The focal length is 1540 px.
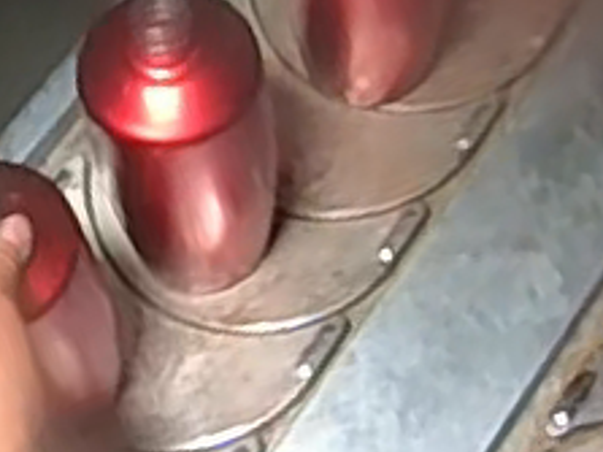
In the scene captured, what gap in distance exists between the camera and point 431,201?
81.9 centimetres

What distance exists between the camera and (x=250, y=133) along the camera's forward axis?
0.718 m

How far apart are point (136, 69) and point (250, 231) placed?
0.157 metres

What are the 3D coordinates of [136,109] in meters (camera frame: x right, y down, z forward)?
(-0.070, -0.049, 0.655)

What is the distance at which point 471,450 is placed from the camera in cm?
73.3

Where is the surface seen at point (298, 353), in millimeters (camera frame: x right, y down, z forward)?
(-1, 64, 779)

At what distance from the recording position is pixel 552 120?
812 millimetres

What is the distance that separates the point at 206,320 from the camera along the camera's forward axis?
79.4 cm

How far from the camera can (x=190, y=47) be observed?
2.121 ft

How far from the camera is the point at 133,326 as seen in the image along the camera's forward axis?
785 mm

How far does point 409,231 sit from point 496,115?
0.083 metres

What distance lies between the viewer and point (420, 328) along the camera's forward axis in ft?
2.486

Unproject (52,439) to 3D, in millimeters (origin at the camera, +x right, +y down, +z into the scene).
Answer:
(-115, 98, 706)

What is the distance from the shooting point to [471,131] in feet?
2.712

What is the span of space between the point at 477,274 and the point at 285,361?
10.6 centimetres
